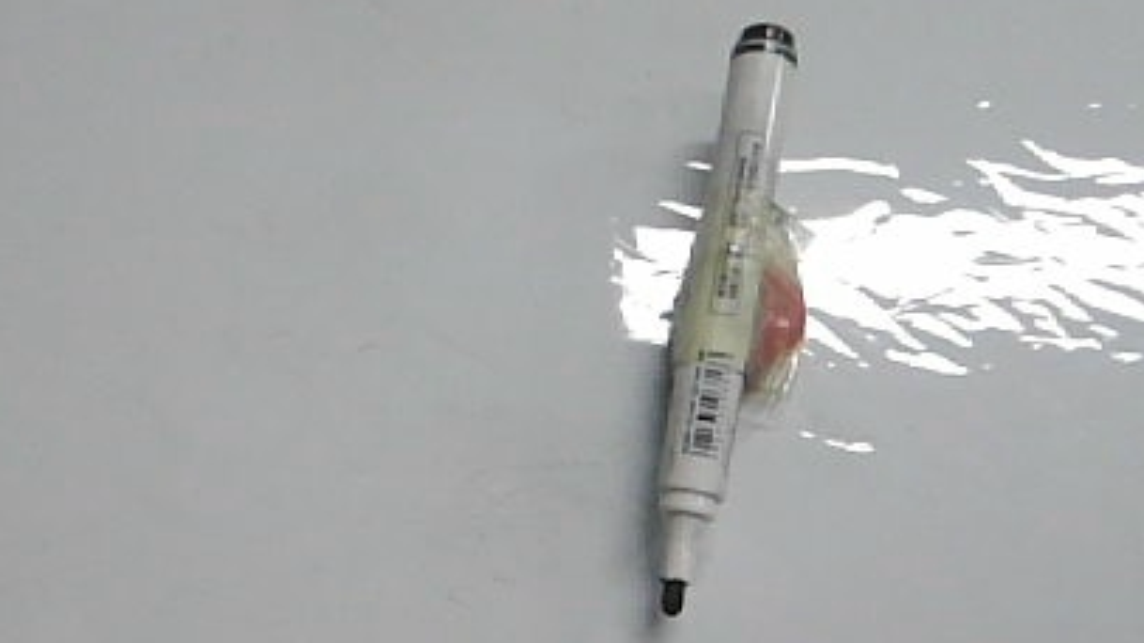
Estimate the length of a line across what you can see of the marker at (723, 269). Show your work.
Real size ≈ 13.6 cm
Opposite edges: (666, 612), (764, 23)
Apparent size = √((764 − 666)² + (612 − 23)²) = 597 px
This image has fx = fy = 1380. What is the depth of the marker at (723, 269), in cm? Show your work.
Distance = focal length × real size / apparent size = 1380 × 13.6 / 597 = 31.4 cm
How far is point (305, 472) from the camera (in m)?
0.315
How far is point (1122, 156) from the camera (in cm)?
34.2
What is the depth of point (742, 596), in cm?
30.6
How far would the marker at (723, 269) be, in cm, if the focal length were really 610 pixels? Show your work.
Distance = focal length × real size / apparent size = 610 × 13.6 / 597 = 13.9 cm
